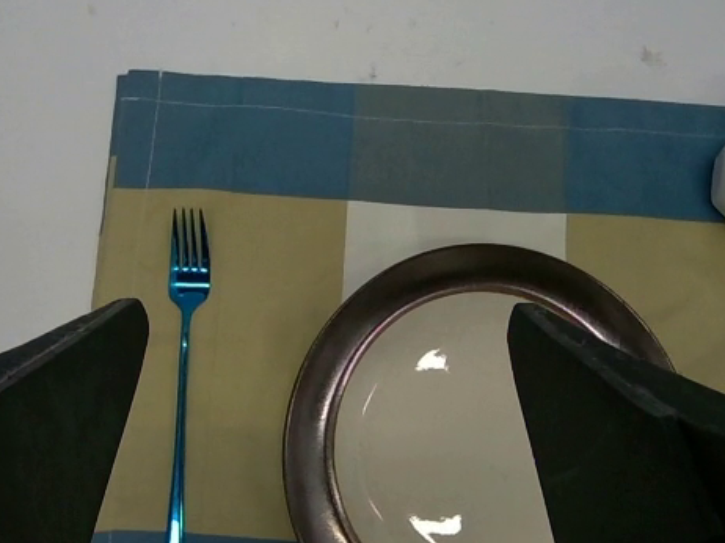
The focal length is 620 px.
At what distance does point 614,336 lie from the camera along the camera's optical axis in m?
0.350

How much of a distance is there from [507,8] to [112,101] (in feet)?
0.886

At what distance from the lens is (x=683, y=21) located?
0.420m

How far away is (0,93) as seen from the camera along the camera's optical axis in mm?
374

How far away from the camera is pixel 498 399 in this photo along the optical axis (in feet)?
1.153

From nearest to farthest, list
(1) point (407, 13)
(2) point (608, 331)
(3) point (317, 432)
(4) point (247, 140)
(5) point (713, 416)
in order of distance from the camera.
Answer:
(5) point (713, 416) → (3) point (317, 432) → (2) point (608, 331) → (4) point (247, 140) → (1) point (407, 13)

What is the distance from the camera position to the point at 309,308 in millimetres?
360

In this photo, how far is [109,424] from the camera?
0.421ft

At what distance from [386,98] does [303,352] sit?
170 millimetres

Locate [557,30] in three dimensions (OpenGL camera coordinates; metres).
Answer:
(0.133, 0.164, -0.412)

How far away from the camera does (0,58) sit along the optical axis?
37.9cm

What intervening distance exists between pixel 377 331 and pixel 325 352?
0.032m

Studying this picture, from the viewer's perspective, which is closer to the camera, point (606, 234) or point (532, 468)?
point (532, 468)

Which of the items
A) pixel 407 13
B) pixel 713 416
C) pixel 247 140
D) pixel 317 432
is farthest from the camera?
pixel 407 13

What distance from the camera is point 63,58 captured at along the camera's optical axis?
38.2 cm

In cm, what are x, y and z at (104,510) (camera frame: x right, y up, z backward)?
(-13.9, -12.9, -33.2)

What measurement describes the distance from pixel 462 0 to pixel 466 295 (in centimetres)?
20.7

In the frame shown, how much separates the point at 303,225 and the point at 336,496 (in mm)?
154

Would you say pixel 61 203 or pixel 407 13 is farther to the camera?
pixel 407 13

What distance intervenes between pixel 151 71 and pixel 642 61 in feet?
1.072

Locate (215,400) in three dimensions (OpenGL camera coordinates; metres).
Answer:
(-0.082, -0.072, -0.346)

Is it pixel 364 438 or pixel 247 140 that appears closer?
pixel 364 438

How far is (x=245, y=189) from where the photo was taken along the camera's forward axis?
37.2cm
